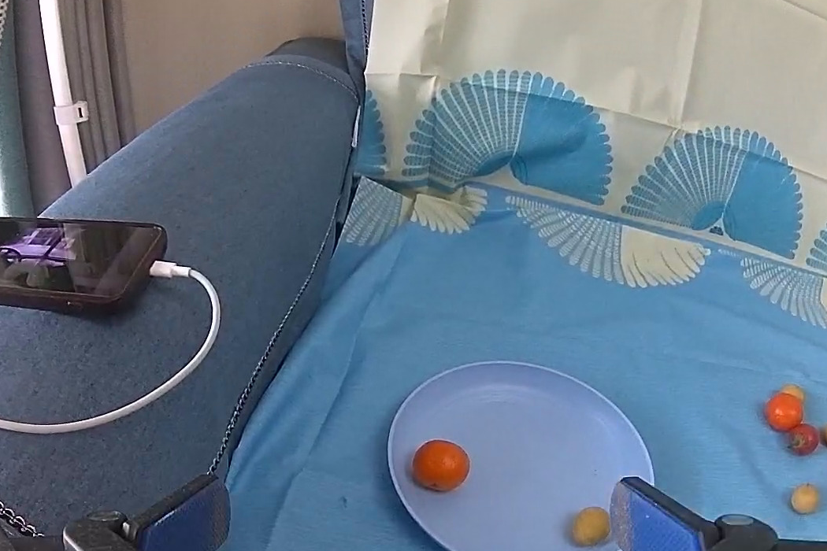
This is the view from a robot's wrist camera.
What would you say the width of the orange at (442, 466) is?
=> 38 mm
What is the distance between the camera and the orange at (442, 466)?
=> 381 mm
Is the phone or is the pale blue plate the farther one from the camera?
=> the pale blue plate
